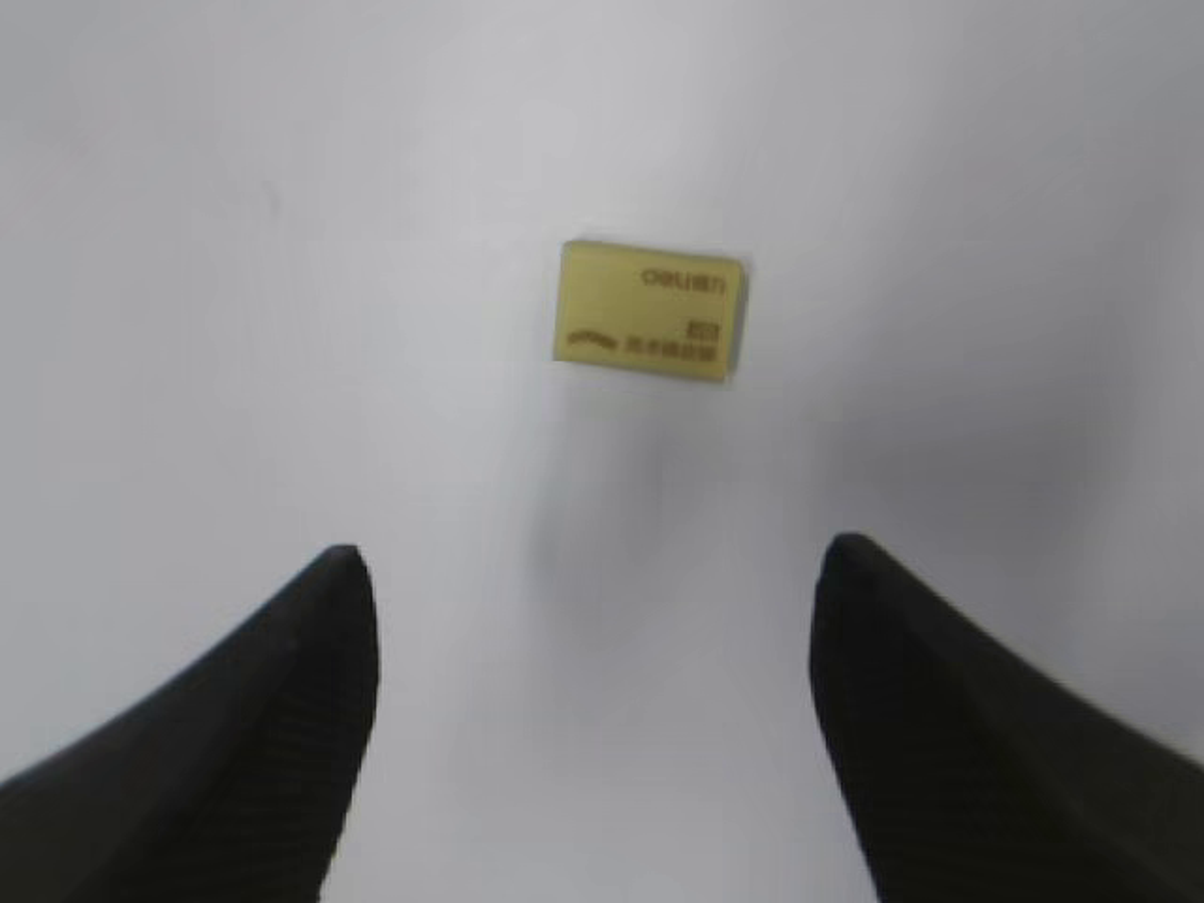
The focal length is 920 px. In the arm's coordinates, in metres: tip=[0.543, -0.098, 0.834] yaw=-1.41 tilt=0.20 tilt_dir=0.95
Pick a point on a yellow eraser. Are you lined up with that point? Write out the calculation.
Yellow eraser: at (642, 309)
Going straight down, the gripper lands at: (636, 461)
Offset right in the picture ≈ 0.002 m
Offset up in the picture ≈ 0.032 m
Picture right, in the arm's axes = (cos(yaw), sin(yaw)) = (cos(-1.41), sin(-1.41)) = (0.160, -0.987)
Picture up, in the arm's axes = (-sin(yaw), cos(yaw)) = (0.987, 0.160)
Move = offset right * picture right + offset up * picture up = 0.002 * (0.160, -0.987) + 0.032 * (0.987, 0.160) = (0.032, 0.003) m
Goal = tip + move = (0.543, -0.098) + (0.032, 0.003) = (0.575, -0.095) m
Length of the move = sqrt(0.032^2 + 0.003^2) = 0.032 m
Lined up (within 0.02 m)? 0.032 >= 0.02, so no
